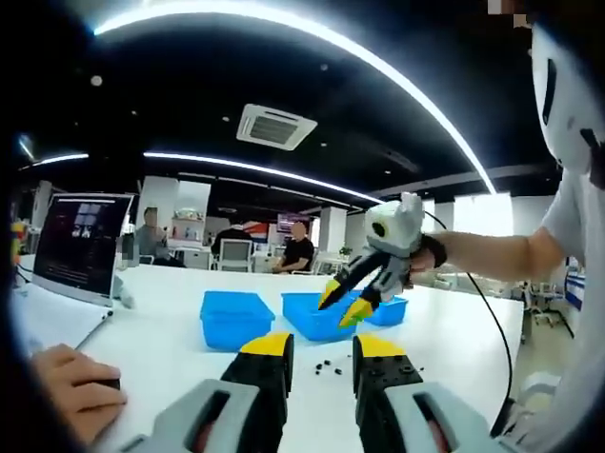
Compared with the spot at pixel (353, 108), is the spot at pixel (197, 169) closer to the camera? (yes/no) No.
Compared with the spot at pixel (244, 192), is the spot at pixel (390, 184) closer to the camera? (yes/no) Yes.
Compared with the spot at pixel (216, 160), is the spot at pixel (326, 341) closer to the camera? (yes/no) Yes.
distance from the spot at pixel (289, 286) to the spot at pixel (326, 341) (metres)? 0.52
What's the distance to the spot at pixel (289, 286) from the camera position (metres)? 0.82
